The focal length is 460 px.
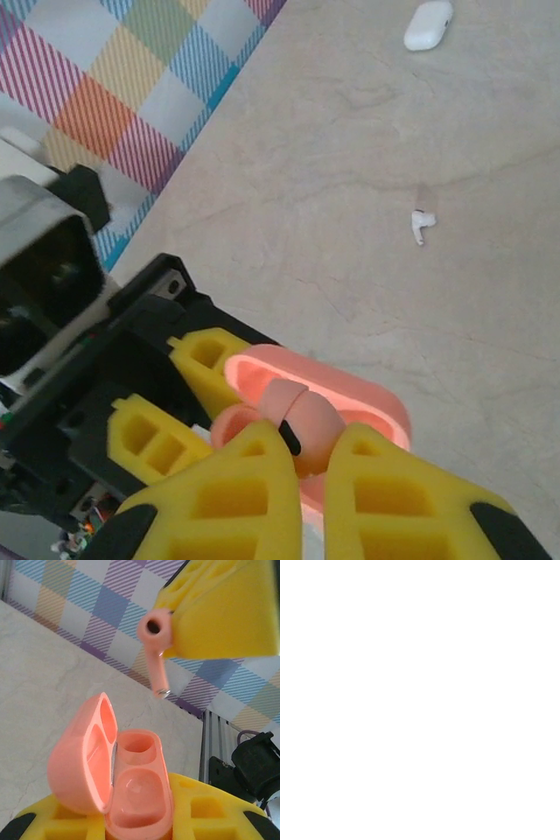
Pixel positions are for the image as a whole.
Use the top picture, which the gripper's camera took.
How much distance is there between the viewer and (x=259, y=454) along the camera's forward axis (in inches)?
3.19

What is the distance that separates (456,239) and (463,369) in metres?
0.115

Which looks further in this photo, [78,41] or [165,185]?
[165,185]

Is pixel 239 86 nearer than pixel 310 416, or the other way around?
pixel 310 416

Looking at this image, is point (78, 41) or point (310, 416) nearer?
point (310, 416)

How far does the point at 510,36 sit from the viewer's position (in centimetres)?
44.5

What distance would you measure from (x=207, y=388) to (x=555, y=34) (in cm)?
46.8

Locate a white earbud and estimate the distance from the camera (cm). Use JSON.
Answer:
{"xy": [423, 222], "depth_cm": 41.0}

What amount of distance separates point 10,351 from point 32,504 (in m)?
0.066

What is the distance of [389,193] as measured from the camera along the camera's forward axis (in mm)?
456

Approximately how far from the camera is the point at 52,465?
0.156 meters

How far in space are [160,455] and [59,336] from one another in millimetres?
59

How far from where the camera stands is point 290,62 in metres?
0.655

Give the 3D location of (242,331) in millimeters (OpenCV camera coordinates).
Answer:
(-13, 19, 166)

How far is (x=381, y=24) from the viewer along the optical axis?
0.569 m

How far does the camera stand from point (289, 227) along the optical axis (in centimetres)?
52.2

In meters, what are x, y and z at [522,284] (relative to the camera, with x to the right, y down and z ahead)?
(0.188, 0.003, 0.345)

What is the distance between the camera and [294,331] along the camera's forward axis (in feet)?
1.504
